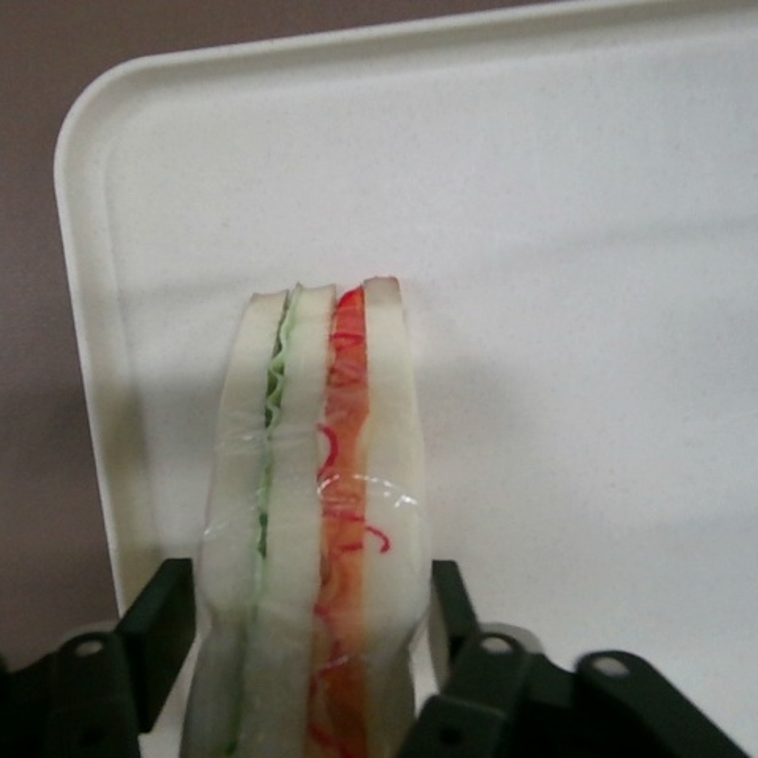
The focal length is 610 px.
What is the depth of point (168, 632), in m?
0.133
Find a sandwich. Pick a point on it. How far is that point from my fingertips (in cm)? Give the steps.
Where the fingertips would meet: pixel (314, 583), depth ≈ 16.3 cm
Sandwich: pixel (308, 521), depth ≈ 14.4 cm
Forward = object depth - fingertip depth = 14.4 - 16.3 = -1.9 cm
Right of the fingertips ≈ 0.0 cm
Down from the fingertips ≈ -2.1 cm
Total distance = √(forward² + right² + down²) = √((-1.9)² + 0.0² + (-2.1)²) = 2.8 cm
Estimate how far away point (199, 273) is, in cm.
19.6
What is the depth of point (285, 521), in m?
0.143
